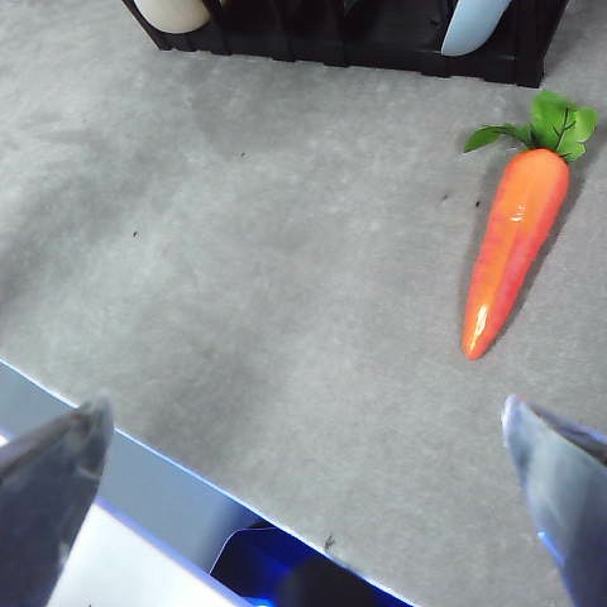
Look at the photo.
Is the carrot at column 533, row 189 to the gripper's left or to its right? Right.
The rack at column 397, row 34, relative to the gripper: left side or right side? Right.
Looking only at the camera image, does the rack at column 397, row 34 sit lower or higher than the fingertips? Higher.
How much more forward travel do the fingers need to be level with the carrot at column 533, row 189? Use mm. 243 mm.
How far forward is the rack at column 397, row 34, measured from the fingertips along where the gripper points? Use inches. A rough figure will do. 16 in.
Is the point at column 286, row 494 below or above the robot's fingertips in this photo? Below.
